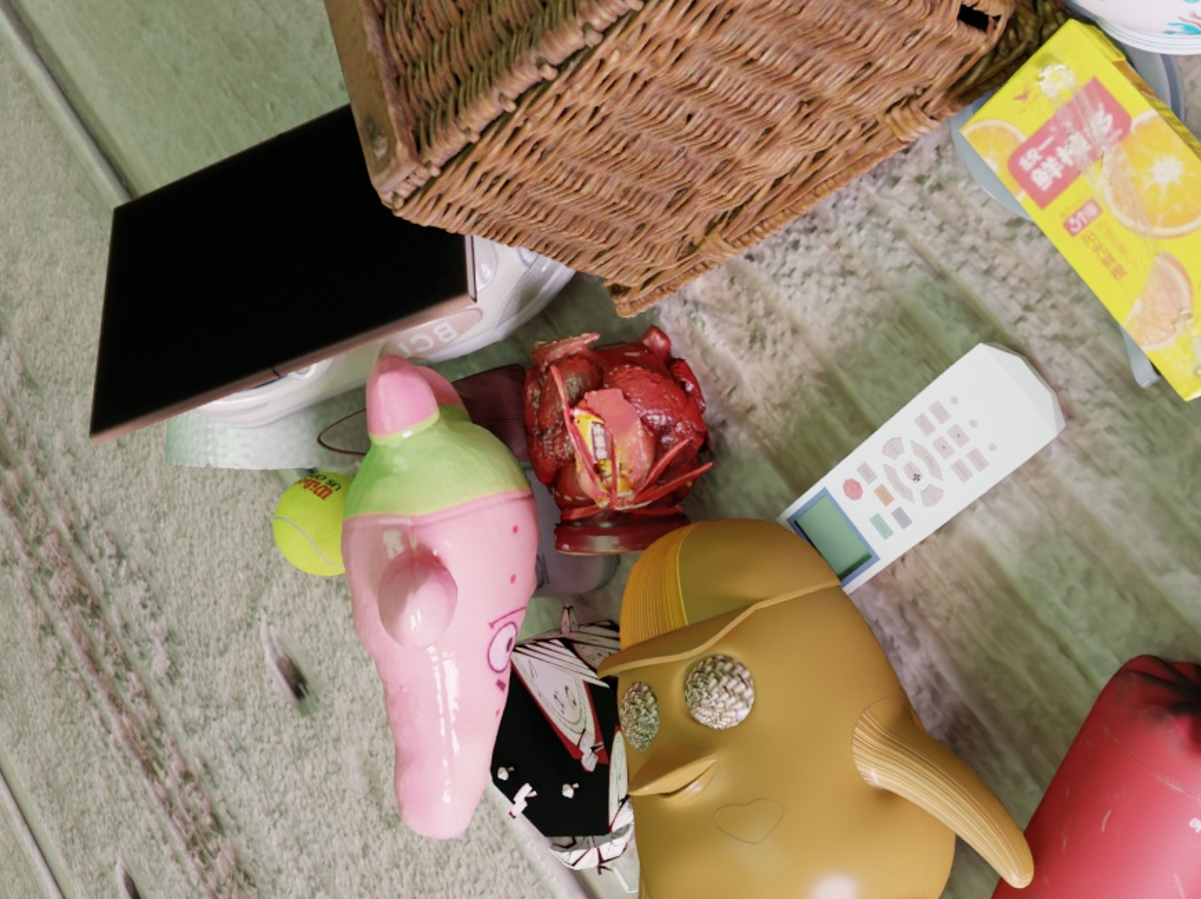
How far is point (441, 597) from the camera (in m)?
0.574
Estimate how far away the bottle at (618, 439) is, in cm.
62.8
